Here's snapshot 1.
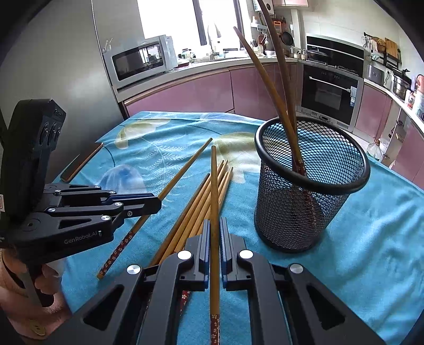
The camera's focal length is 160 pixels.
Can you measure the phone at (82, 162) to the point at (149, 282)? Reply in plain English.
The direct distance between the phone at (82, 162) and the point at (149, 282) works out to 41.9 centimeters.
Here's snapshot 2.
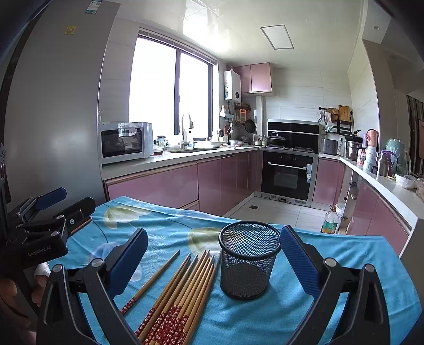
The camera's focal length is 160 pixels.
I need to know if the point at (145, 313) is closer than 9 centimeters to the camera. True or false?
false
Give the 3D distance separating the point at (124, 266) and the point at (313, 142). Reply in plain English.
The straight-line distance between the point at (124, 266) and the point at (313, 142) is 276.3 centimeters.
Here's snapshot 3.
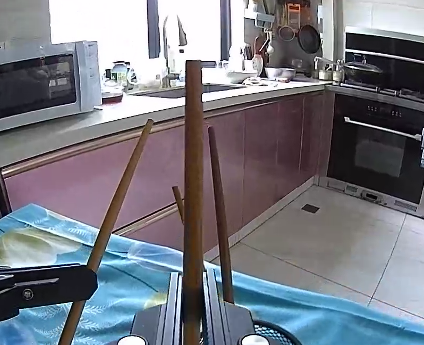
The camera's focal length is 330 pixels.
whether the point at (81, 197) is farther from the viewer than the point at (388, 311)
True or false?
false
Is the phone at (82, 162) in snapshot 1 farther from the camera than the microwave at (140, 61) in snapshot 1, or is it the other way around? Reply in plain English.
Of the two, the phone at (82, 162) in snapshot 1 and the microwave at (140, 61) in snapshot 1, the farther is the microwave.
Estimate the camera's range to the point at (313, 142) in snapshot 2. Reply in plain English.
The depth of the point at (313, 142) in snapshot 2 is 217.2 centimeters.
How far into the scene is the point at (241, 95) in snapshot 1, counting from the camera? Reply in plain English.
The camera sees the point at (241, 95) in snapshot 1 at a depth of 111.7 centimeters.
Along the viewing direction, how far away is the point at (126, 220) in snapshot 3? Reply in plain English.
The estimated depth of the point at (126, 220) in snapshot 3 from the camera is 108.7 centimeters.
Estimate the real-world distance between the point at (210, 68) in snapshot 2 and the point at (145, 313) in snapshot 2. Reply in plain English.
The Euclidean distance from the point at (210, 68) in snapshot 2 to the point at (145, 313) in snapshot 2 measures 290.8 centimeters.
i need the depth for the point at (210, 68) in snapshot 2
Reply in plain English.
The depth of the point at (210, 68) in snapshot 2 is 219.0 centimeters.
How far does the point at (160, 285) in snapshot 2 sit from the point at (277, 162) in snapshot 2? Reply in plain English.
From the point at (277, 162) in snapshot 2 to the point at (160, 285) in snapshot 2 it is 233.1 centimeters.
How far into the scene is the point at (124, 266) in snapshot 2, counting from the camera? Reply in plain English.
Measured from the camera, the point at (124, 266) in snapshot 2 is 7.3 centimeters away.
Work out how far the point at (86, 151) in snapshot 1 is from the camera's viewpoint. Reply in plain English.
The camera depth at the point at (86, 151) in snapshot 1 is 36.6 centimeters.
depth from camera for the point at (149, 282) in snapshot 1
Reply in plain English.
The camera is separated from the point at (149, 282) in snapshot 1 by 6.5 centimeters.
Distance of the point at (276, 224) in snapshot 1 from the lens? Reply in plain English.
The point at (276, 224) in snapshot 1 lies at roughly 12.3 centimeters from the camera.
